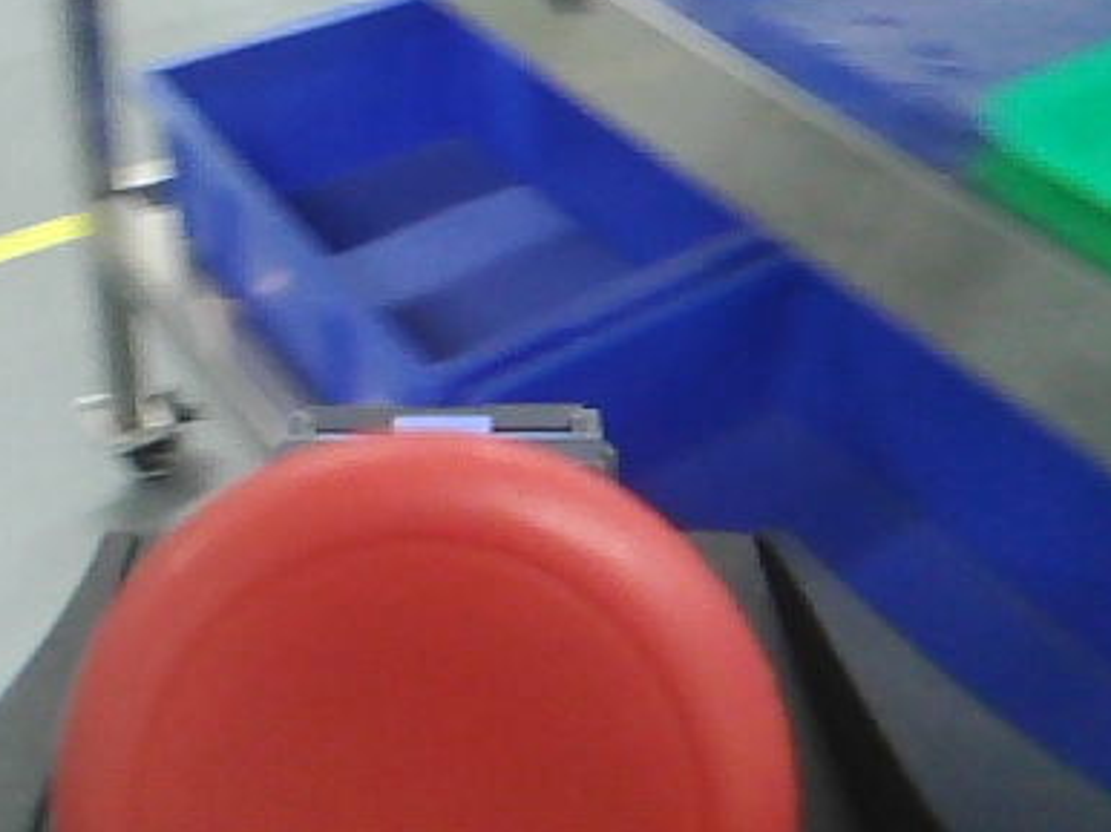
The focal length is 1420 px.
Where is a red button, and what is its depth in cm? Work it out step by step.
Pixel: (427, 724)
Opposite edges: (73, 701), (781, 701)
Size in the image = 781 - 73 = 708 px
Physical size ≈ 4.0 cm
Depth = focal length * physical size / size in the image = 1420 * 4.0 / 708 = 8.0 cm
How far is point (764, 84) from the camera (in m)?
0.522
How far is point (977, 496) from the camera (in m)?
0.970
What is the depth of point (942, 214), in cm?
46.1
